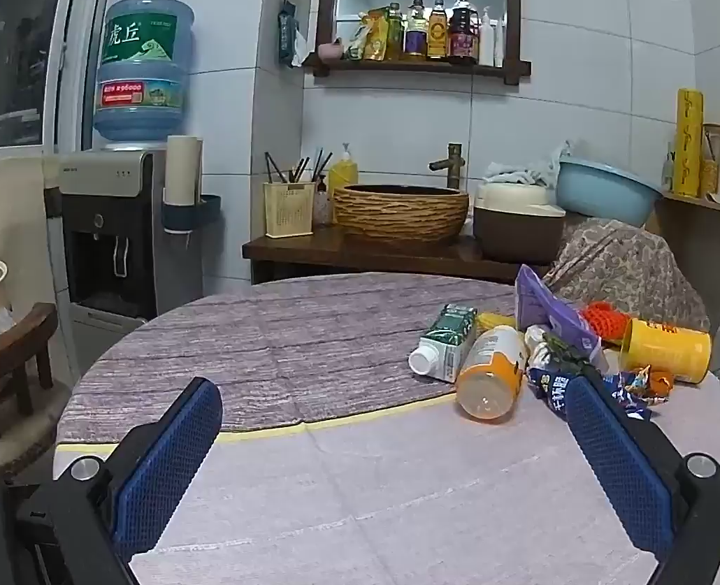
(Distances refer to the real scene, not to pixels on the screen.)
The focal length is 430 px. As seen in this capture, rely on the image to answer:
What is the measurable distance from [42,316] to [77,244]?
576mm

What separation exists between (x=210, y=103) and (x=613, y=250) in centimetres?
115.2

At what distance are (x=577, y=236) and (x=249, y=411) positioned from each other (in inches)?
36.02

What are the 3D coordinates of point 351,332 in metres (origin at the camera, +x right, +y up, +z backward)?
(-0.012, -0.054, -0.576)

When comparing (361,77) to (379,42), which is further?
(361,77)

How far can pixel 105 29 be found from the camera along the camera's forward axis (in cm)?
82.1

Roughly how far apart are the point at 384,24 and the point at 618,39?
856mm

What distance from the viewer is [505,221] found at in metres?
0.952

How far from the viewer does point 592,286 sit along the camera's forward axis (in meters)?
0.949

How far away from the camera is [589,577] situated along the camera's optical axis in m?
0.200

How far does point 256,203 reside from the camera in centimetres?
117.2

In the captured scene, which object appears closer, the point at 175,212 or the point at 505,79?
the point at 175,212

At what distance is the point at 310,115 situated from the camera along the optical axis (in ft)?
4.678

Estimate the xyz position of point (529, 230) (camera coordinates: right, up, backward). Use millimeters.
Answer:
(398, 143, -943)

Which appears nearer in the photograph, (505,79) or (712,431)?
(712,431)

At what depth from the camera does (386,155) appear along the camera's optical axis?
4.653 feet

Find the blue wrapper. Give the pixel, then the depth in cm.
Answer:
(554, 385), 39.6 cm

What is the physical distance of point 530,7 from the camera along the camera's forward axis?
1157 mm
